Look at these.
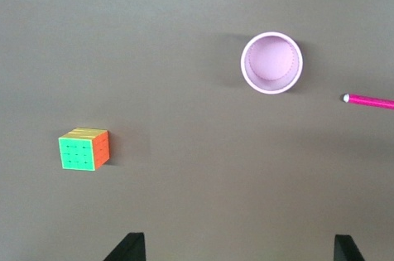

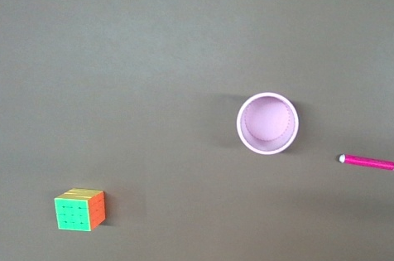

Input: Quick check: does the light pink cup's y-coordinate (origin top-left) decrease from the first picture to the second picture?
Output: no
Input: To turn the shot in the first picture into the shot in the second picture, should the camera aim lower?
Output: no
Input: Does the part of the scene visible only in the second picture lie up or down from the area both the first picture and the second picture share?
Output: up
